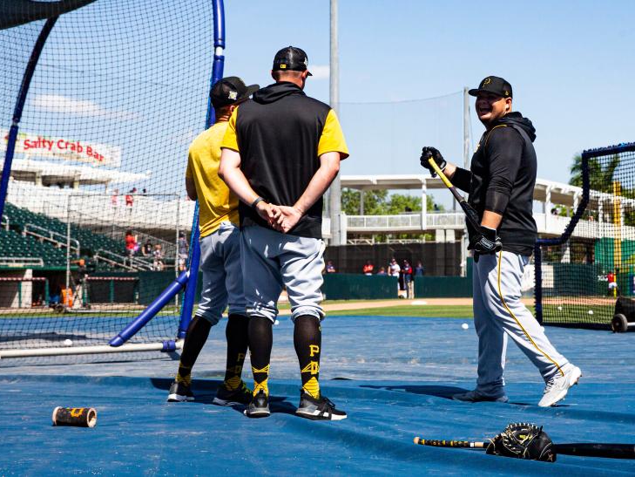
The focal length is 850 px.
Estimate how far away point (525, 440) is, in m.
3.404
